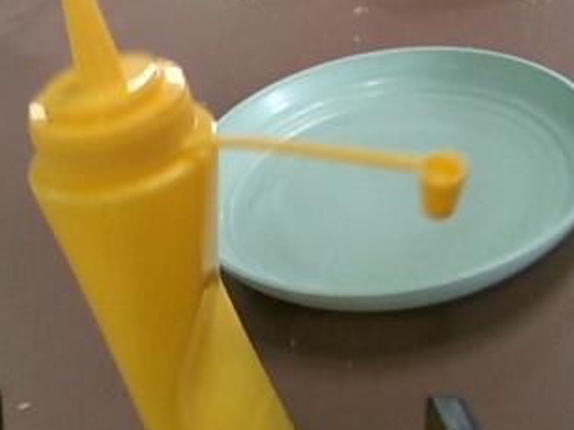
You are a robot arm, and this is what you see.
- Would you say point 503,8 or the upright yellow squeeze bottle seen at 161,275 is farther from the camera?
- Point 503,8.
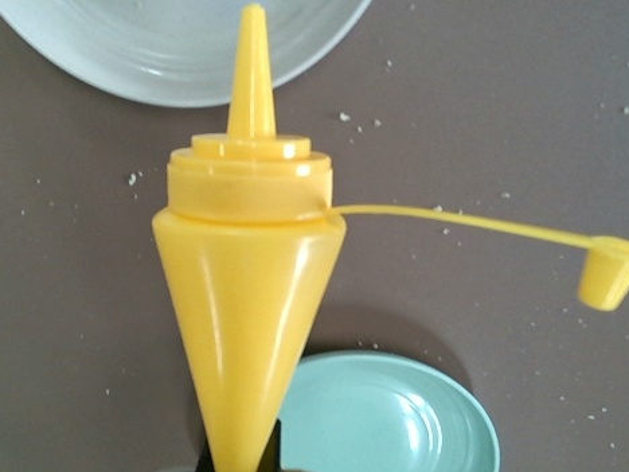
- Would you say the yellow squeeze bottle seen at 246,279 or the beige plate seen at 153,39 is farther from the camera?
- The beige plate.
